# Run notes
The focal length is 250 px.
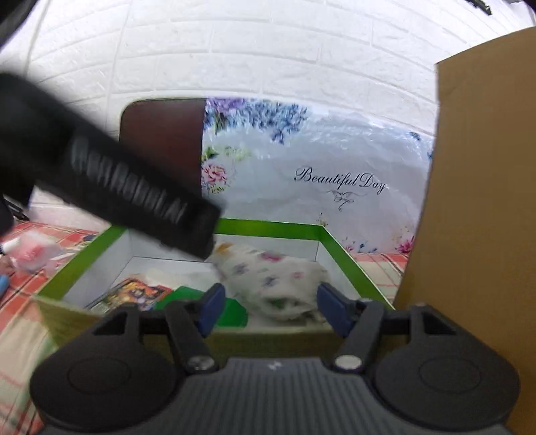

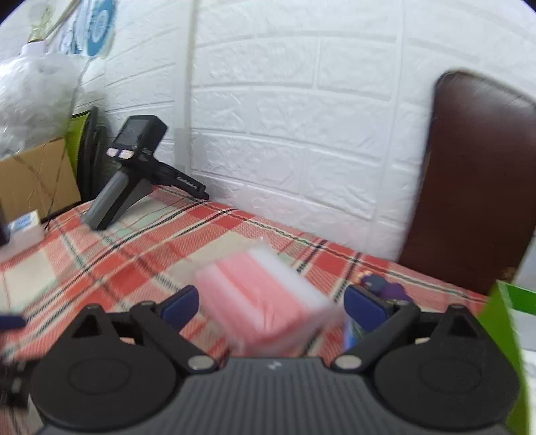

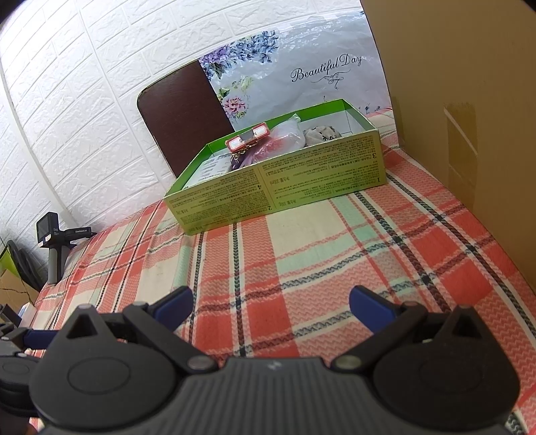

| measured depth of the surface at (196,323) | 20.0 centimetres |
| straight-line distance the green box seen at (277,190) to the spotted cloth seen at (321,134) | 10.2 centimetres |
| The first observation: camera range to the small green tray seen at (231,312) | 21.8 centimetres |
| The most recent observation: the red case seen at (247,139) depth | 30.2 centimetres |
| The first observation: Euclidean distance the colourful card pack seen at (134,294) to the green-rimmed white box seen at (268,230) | 18.4 centimetres |
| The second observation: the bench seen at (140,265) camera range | 22.9 centimetres |
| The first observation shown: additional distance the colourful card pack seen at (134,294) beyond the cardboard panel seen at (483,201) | 9.8 centimetres |
